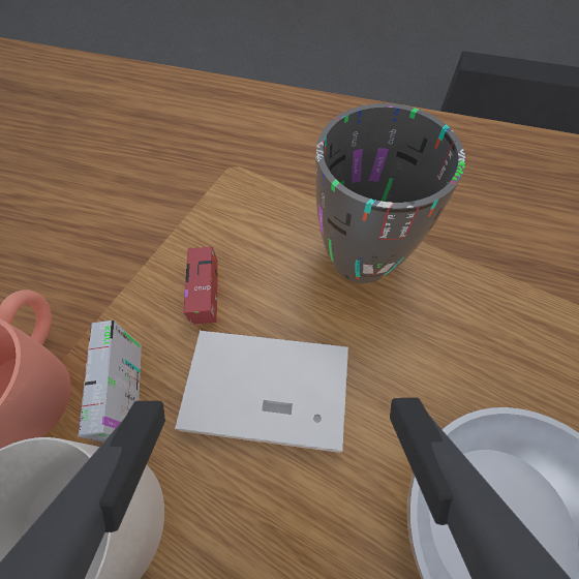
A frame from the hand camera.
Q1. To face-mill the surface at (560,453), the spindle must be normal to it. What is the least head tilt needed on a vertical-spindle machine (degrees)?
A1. 63

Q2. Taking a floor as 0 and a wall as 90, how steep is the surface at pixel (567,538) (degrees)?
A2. 0

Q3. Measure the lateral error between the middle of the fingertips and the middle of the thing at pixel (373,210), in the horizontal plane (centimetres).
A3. 16.9

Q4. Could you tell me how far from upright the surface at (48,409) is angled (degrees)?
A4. 6

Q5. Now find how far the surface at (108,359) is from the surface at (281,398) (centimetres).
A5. 11.5

